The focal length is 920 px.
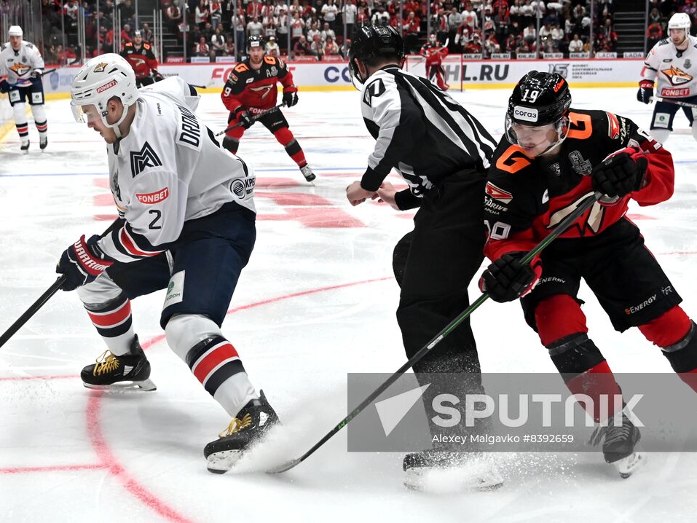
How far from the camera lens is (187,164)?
8.77ft

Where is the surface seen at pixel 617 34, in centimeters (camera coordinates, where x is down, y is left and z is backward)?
(-538, -638, -2212)

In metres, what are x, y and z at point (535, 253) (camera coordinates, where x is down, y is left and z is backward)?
(-0.02, -0.48, -2.40)

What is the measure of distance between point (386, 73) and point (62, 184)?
18.9 ft

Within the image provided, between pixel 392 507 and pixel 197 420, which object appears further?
pixel 197 420

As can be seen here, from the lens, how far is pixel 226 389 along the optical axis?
2.45 meters

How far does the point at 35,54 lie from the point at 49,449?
8.70 meters

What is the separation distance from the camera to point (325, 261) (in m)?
5.08

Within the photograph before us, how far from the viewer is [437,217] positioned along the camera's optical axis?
2.57 meters

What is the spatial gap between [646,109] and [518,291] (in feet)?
44.8

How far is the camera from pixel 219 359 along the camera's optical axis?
245cm

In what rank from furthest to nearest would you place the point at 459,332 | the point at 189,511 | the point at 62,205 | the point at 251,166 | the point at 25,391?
the point at 251,166
the point at 62,205
the point at 25,391
the point at 459,332
the point at 189,511

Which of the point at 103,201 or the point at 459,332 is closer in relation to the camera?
the point at 459,332

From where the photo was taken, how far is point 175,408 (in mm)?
3001

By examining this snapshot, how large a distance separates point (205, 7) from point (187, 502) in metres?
19.0

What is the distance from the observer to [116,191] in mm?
2581

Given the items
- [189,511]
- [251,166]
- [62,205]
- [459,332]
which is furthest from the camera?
[251,166]

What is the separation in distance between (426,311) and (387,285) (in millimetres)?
2081

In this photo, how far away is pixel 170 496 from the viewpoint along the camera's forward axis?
230 centimetres

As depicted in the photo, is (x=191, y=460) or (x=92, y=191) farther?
(x=92, y=191)

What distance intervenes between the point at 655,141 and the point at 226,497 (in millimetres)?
1488

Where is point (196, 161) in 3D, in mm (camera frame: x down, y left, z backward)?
(-295, 448, -2699)

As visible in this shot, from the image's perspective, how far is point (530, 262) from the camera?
7.89ft
